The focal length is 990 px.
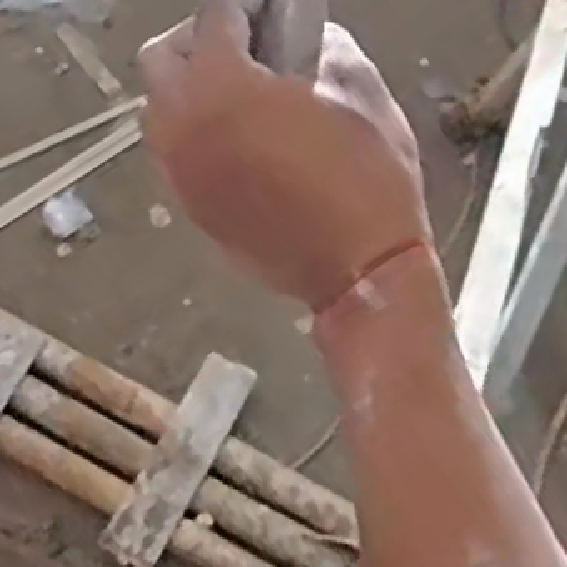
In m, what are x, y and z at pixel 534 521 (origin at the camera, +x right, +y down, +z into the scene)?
(0.081, 0.077, 0.326)

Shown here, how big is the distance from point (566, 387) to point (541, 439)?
4.73 inches

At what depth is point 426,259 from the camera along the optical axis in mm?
330

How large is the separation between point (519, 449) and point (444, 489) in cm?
182.0

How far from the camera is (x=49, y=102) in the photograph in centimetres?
236.8

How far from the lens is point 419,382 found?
321 millimetres

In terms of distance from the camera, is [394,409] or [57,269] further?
[57,269]

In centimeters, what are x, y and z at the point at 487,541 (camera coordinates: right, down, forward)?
(6.2, 7.9, 31.0)

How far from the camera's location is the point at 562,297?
6.924 feet

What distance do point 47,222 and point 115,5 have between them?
0.675 m

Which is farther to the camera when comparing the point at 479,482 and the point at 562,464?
the point at 562,464

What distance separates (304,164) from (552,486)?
1.880m

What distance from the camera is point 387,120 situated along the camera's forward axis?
0.342 metres

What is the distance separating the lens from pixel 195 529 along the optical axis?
1.880 m

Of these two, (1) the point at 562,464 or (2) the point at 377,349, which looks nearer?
(2) the point at 377,349

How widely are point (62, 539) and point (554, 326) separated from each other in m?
1.094

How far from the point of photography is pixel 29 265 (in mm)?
2082

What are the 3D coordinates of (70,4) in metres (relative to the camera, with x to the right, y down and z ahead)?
(-0.527, -0.693, 2.400)

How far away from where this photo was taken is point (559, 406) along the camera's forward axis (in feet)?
6.858

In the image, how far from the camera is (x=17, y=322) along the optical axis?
2028mm
